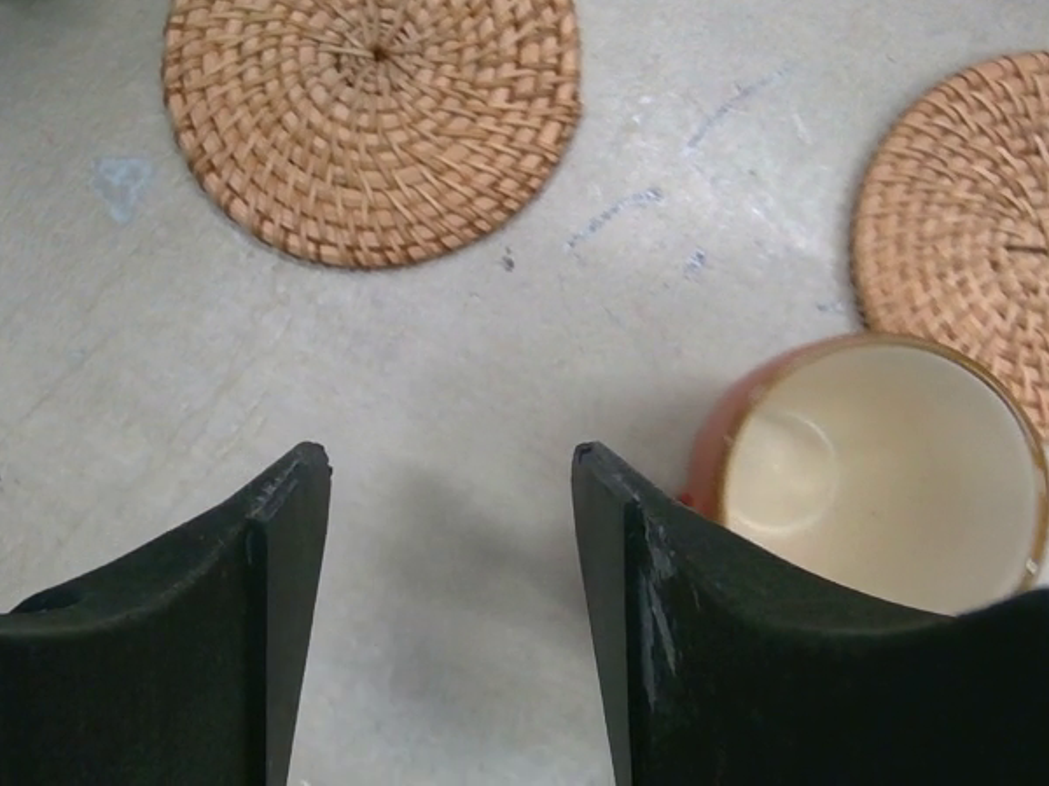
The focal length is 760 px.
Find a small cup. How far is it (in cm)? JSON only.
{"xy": [868, 458], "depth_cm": 19.2}
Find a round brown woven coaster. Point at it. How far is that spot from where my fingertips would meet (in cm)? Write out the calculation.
Where the fingertips would meet: at (450, 457), depth: about 15.0 cm
Round brown woven coaster: at (369, 70), depth: about 19.1 cm
Ahead = object depth - fingertip depth = 19.1 - 15.0 = 4.1 cm
Right of the fingertips: about -2.1 cm
Down from the fingertips: about -9.3 cm
Straight-line distance = sqrt(ahead^2 + right^2 + down^2) = sqrt(4.1^2 + (-2.1)^2 + (-9.3)^2) = 10.4 cm
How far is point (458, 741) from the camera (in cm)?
19.6
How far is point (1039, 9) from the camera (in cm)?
19.6
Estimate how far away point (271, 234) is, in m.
0.19
